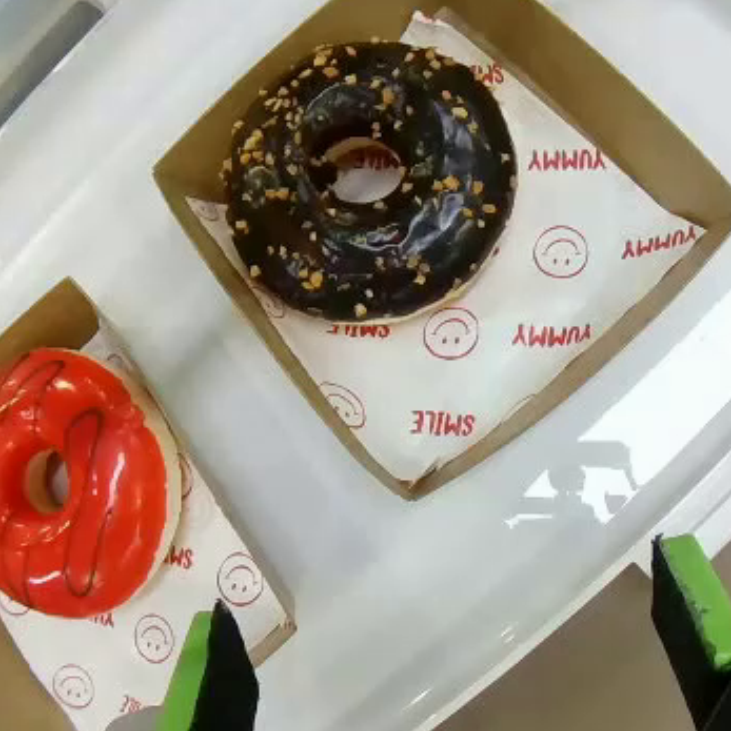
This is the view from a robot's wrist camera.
Splitting the image down the middle and listing items per half, on which half's list, right or left, does the red glazed donut @ 68,559 not appear?
right
If a tool sweeps the red glazed donut @ 68,559 rightward in the camera image, does the red glazed donut @ 68,559 get closer to the chocolate donut @ 340,258?
yes
